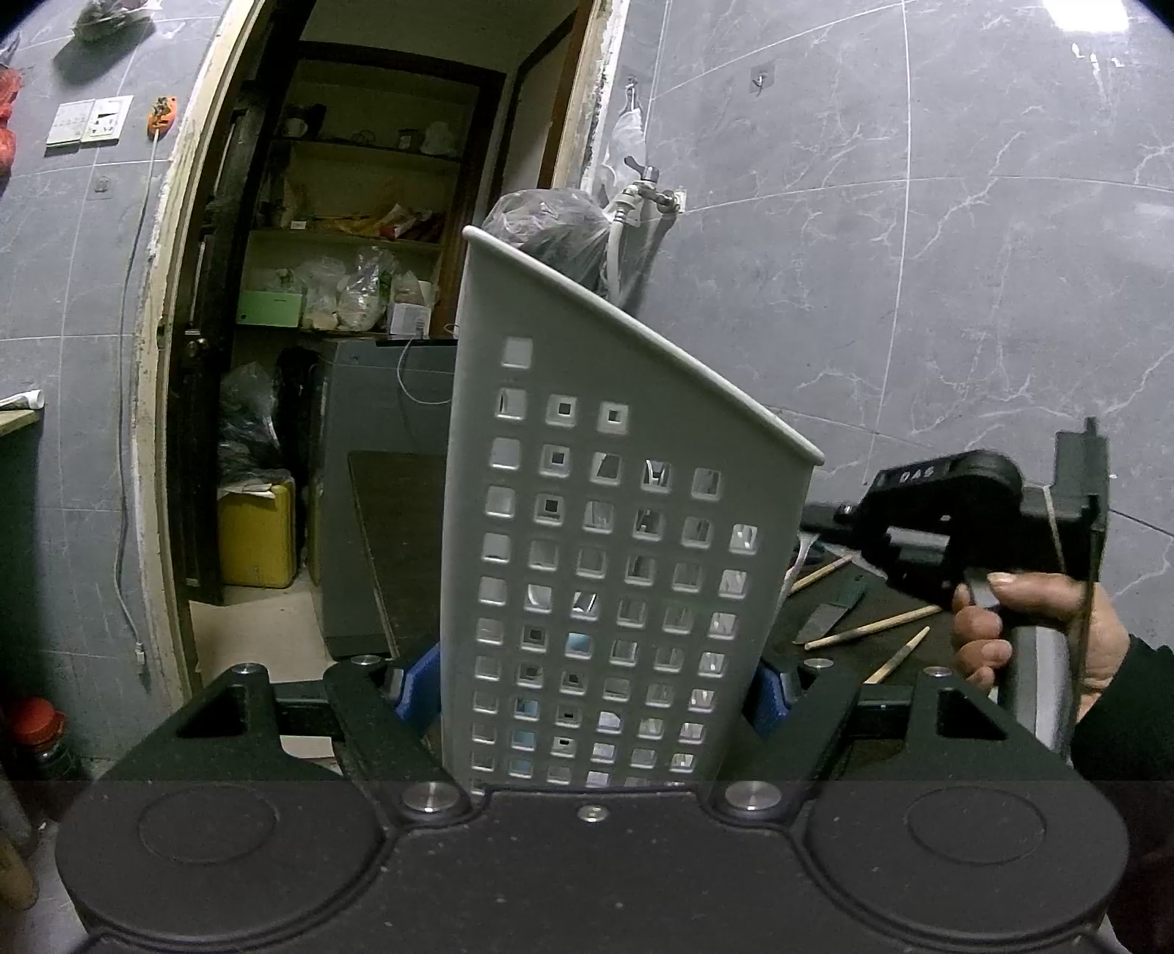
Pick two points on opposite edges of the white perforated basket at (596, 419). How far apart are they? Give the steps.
Physical span ~ 7.2 cm
Opposite edges: (444, 506), (796, 532)
Span in the image = sqrt((796 - 444)**2 + (532 - 506)**2) = 353 px
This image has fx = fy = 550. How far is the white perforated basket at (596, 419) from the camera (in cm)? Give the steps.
Depth = focal length * physical span / span in the image = 550 * 7.2 / 353 = 11.2 cm
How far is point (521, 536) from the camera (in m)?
0.112
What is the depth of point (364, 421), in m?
1.215
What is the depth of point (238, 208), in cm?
117.8
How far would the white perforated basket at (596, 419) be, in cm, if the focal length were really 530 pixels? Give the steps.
Depth = focal length * physical span / span in the image = 530 * 7.2 / 353 = 10.8 cm
